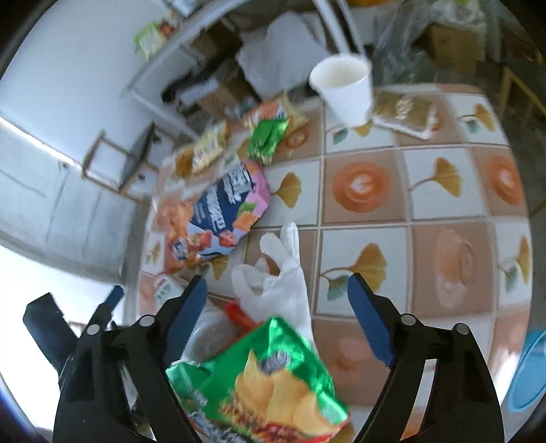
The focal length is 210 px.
1. the spot at x=236, y=219 or the spot at x=428, y=259 nearer to camera
Answer in JSON.
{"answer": "spot at x=428, y=259"}
2. How far are the spot at x=186, y=191 and the spot at x=316, y=235 from each other? (Unit: millimeters) Answer in JSON.
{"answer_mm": 301}
3. If I'm looking through this camera, how far away is the spot at x=383, y=139? (Unit: millimeters) Answer in JSON.
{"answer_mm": 228}
4. Estimate the camera's range to the spot at x=316, y=235. (Unit: millimeters) Answer in JSON.
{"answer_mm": 233}
5. the depth at the spot at x=186, y=191? (Unit: millimeters) Answer in JSON.
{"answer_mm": 404}
6. How far away does the spot at x=344, y=275 sit from the point where this was shot? (Unit: millimeters) Answer in JSON.
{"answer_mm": 203}
7. Estimate depth: the spot at x=278, y=376. (Unit: millimeters) Answer in JSON.
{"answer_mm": 137}
